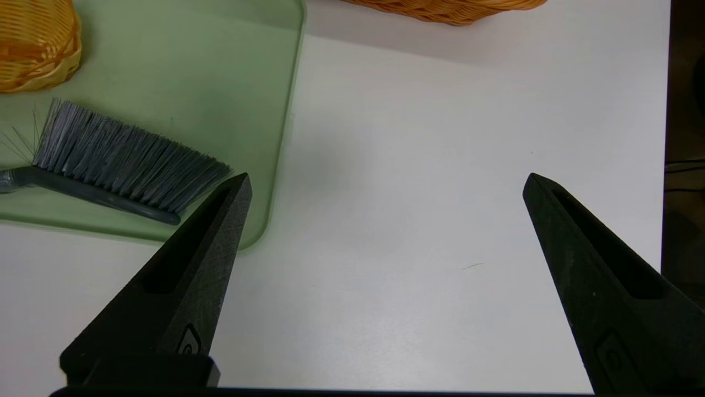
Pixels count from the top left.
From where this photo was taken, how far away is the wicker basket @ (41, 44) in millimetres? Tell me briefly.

The wicker basket @ (41, 44) sits 295 millimeters from the camera.

